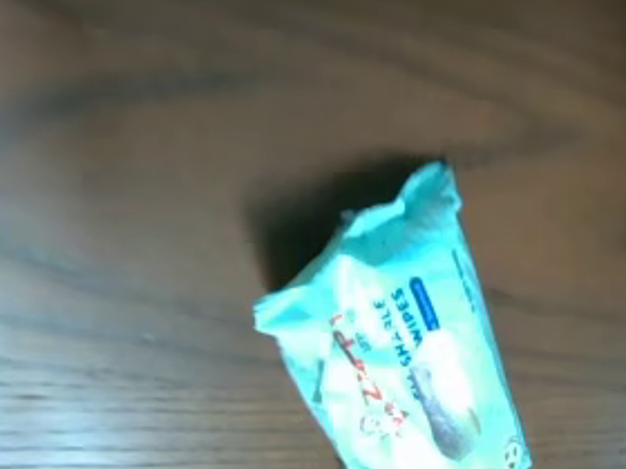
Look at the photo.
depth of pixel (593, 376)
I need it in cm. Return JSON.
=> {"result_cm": 27.6}
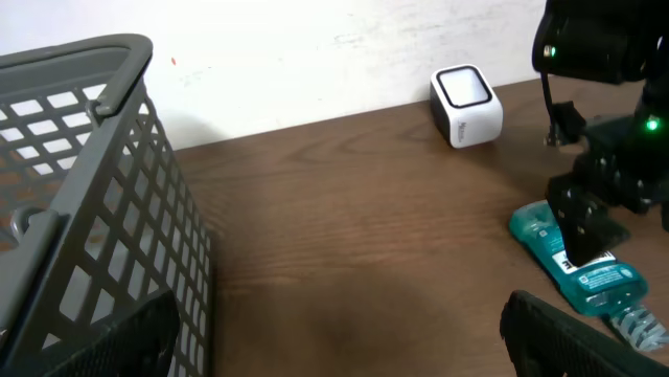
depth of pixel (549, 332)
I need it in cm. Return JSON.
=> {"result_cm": 7.5}
